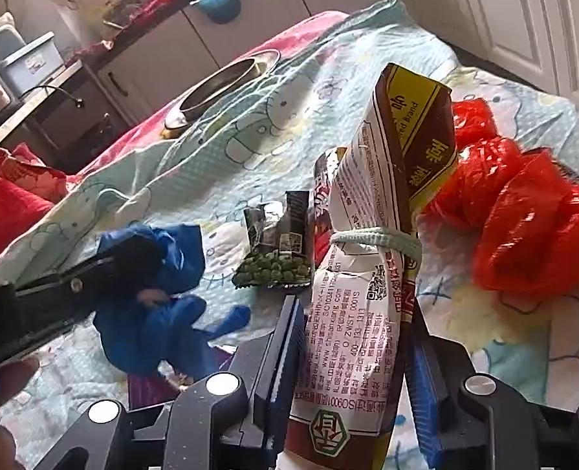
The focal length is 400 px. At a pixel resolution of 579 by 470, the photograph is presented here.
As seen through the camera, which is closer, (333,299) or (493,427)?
(493,427)

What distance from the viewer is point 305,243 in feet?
0.79

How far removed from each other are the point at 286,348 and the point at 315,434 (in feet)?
0.08

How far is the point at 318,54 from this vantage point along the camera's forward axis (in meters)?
0.42

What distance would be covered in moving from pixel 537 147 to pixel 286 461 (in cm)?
21.2

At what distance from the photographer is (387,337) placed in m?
0.10

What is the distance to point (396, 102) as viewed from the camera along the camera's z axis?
110 millimetres

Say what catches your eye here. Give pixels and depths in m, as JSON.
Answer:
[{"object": "tied snack bag", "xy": [380, 240], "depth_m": 0.106}, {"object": "pea packet", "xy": [273, 269], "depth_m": 0.232}]

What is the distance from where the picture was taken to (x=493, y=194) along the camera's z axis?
5.97 inches

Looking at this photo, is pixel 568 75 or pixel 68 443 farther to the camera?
pixel 568 75

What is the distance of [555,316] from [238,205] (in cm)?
24.8

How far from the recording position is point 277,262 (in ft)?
0.76

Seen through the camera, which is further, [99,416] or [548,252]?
[548,252]

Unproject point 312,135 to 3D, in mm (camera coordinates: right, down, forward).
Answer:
(18, -85, 332)

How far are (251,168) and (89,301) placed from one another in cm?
22.9

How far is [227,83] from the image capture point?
57.7cm

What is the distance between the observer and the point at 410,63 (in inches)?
13.06

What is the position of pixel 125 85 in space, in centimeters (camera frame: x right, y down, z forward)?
(-69.0, -59.1, 144.3)
